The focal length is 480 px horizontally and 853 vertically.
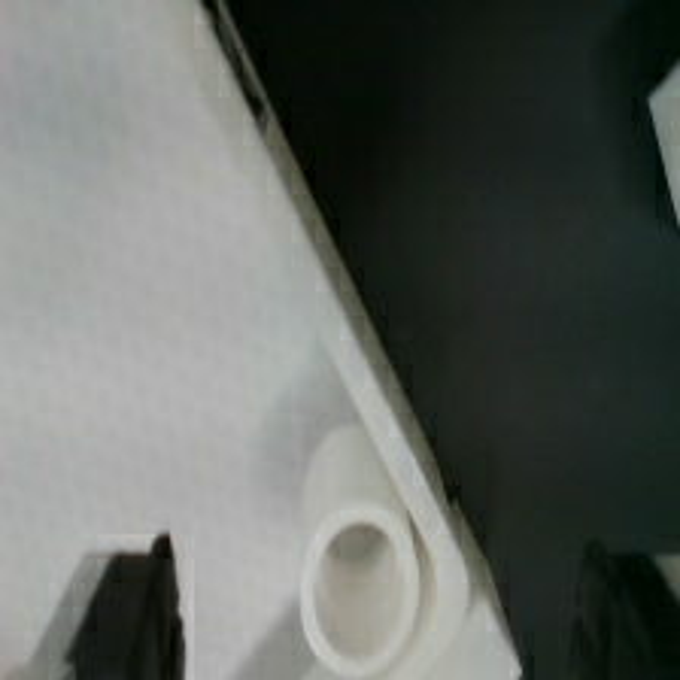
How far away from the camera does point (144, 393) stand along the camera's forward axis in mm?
146

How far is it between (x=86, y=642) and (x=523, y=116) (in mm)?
127

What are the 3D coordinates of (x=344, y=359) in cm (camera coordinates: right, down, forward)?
(0.0, 0.4, 11.9)

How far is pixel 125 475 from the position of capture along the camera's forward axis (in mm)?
151

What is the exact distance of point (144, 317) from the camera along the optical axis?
5.56 inches

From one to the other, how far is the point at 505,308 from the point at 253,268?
7.8 cm

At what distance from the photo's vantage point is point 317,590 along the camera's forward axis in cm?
13.8

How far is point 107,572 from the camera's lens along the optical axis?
0.249ft

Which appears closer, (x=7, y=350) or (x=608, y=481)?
(x=7, y=350)

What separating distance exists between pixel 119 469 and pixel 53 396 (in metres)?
0.023

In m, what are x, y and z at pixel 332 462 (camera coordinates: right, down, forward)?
(-0.004, 0.022, 0.143)

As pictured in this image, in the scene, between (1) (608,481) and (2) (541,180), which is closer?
(2) (541,180)

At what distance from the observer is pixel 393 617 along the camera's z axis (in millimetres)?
138

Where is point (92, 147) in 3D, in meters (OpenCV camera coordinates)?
(-0.068, -0.029, 0.130)

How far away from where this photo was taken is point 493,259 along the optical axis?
146 millimetres

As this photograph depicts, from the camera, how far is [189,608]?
0.534 ft

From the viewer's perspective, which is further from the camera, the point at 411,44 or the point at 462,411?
the point at 462,411

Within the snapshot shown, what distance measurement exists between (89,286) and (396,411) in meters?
0.090

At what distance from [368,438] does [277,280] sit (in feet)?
0.126

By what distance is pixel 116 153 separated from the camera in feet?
0.431

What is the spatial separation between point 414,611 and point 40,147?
0.125 metres
